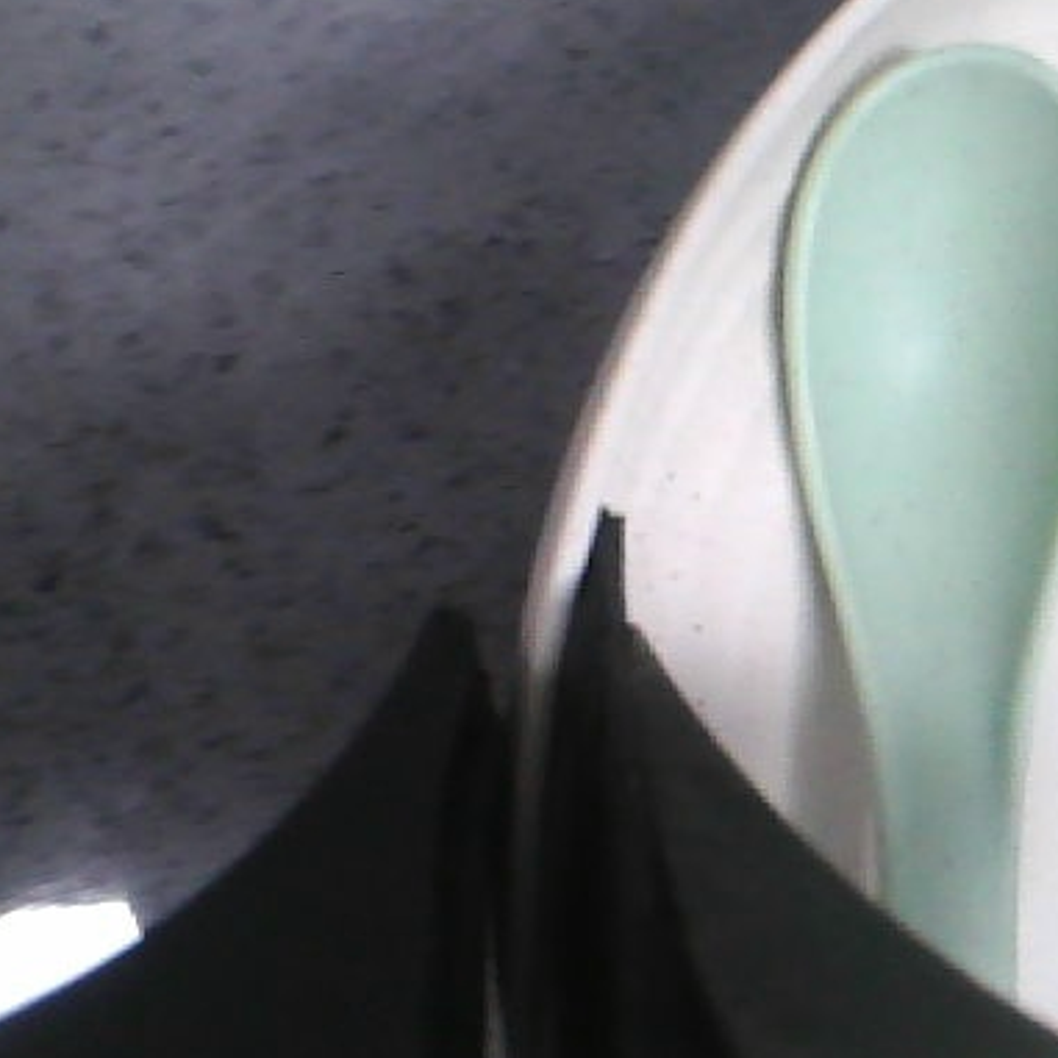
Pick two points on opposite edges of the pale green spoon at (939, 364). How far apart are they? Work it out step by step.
Physical size ~ 10.1 cm
Edge pixels: (880, 837), (979, 46)
Apparent size = sqrt((979 - 880)**2 + (837 - 46)**2) = 797 px
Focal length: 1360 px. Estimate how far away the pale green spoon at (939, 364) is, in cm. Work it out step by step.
Distance = focal length * physical size / apparent size = 1360 * 10.1 / 797 = 17.2 cm
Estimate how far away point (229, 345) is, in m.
0.207
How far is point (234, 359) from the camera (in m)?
0.207
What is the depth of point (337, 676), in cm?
20.8
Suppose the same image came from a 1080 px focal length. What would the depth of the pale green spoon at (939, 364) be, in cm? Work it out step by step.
Distance = focal length * physical size / apparent size = 1080 * 10.1 / 797 = 13.7 cm
